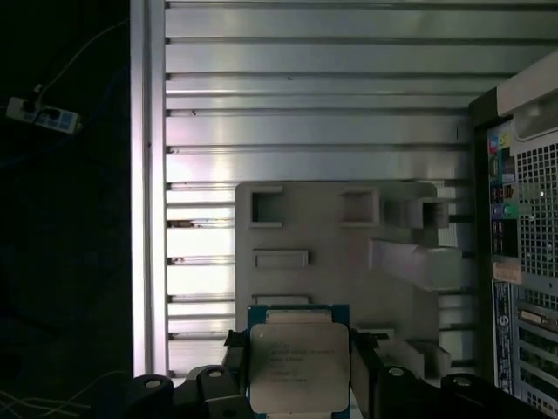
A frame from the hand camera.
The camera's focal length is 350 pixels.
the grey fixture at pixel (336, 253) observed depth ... 366 millimetres
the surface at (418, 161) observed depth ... 378 millimetres
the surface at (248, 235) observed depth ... 363 millimetres
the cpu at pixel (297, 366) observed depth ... 142 millimetres
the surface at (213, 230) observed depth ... 368 millimetres
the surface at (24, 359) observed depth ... 1150 millimetres
